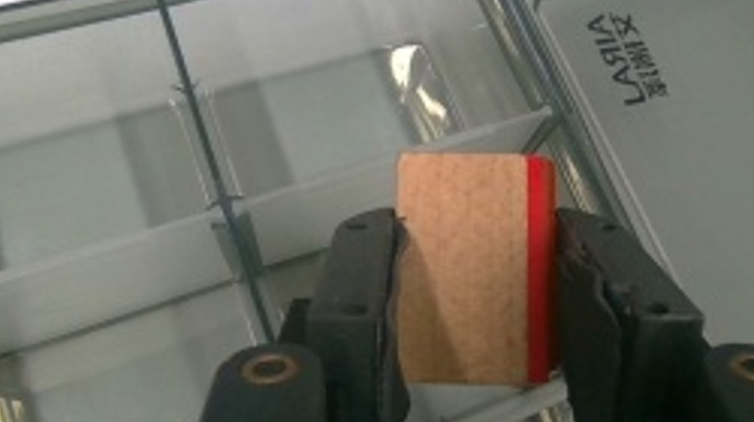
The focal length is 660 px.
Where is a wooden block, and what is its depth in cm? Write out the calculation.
Pixel: (475, 266)
Edges: (476, 152), (476, 384)
Size in pixels = 384 − 152 = 232 px
Actual size ≈ 3.1 cm
Distance = focal length × actual size / size in pixels = 660 × 3.1 / 232 = 8.8 cm
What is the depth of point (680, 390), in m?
0.07
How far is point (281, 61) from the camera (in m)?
0.16
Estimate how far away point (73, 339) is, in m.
0.14
